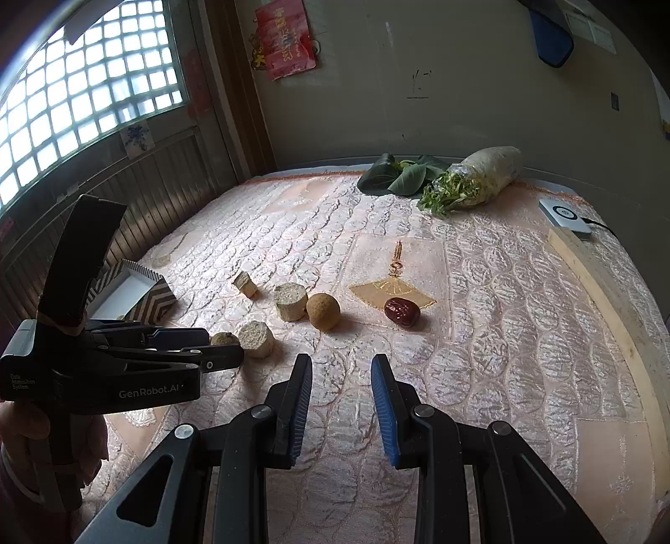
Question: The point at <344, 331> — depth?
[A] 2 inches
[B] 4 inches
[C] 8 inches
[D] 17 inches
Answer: C

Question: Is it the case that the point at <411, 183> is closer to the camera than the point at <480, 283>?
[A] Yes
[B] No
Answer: B

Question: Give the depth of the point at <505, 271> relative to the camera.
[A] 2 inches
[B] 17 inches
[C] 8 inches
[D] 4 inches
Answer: C

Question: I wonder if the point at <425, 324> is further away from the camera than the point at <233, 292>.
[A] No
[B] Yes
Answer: A

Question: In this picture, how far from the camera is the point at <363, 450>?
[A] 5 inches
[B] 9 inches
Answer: A

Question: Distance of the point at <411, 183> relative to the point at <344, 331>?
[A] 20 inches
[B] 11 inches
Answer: B

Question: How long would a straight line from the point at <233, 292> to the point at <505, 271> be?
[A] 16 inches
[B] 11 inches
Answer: B

